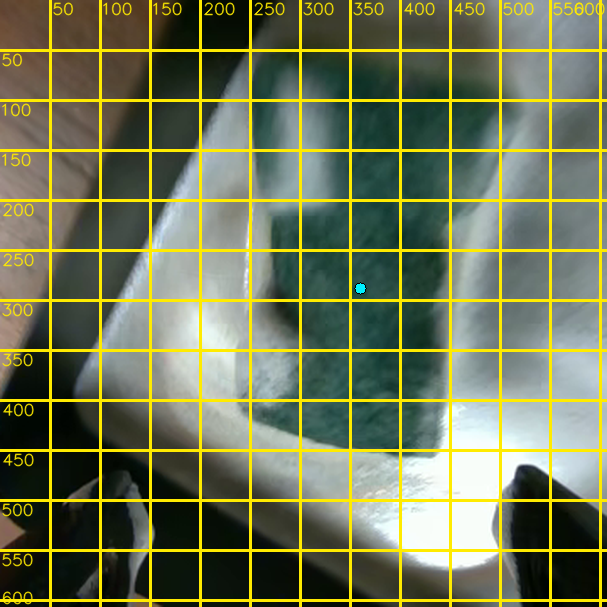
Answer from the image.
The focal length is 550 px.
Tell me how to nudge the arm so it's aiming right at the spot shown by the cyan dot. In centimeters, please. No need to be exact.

right by 1cm, then up by 2cm

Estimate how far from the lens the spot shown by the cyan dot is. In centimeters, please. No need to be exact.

approximately 12cm

